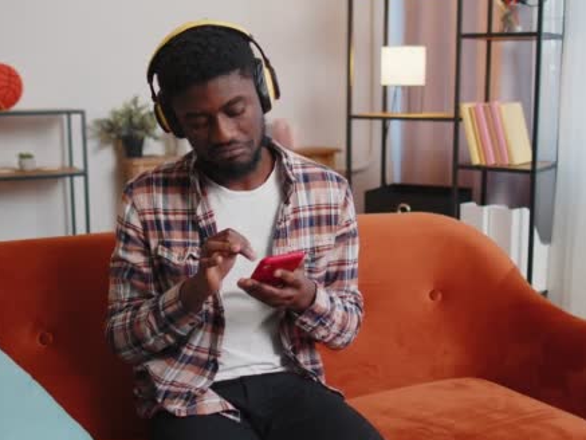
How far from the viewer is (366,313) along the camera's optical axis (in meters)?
2.06

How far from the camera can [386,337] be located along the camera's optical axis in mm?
2063

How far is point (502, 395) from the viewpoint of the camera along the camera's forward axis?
6.43ft

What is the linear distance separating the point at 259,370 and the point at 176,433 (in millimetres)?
196

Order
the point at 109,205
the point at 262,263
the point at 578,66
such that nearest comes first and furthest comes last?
the point at 262,263 → the point at 578,66 → the point at 109,205

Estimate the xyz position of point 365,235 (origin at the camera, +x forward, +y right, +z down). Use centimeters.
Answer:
(208, 17, 4)

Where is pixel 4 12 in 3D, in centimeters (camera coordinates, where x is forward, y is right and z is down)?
(391, -132, -95)

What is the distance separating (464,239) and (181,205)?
2.80 feet

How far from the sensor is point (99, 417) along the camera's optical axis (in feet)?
5.95

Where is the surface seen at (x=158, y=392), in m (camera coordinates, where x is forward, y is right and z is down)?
(1.53, -0.24, 0.31)

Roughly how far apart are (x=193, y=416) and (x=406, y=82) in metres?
2.66

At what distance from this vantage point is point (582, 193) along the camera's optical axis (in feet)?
11.1

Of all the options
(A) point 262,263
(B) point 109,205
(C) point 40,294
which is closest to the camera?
(A) point 262,263

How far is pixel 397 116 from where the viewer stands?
3.92 meters

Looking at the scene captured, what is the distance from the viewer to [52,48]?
4.03m

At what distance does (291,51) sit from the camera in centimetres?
457

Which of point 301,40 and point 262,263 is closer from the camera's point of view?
point 262,263

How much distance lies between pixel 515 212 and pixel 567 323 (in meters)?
1.51

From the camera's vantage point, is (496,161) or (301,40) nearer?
(496,161)

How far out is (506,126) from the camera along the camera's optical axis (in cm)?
344

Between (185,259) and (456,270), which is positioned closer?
(185,259)

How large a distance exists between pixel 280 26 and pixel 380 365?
112 inches

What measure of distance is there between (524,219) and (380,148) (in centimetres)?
133
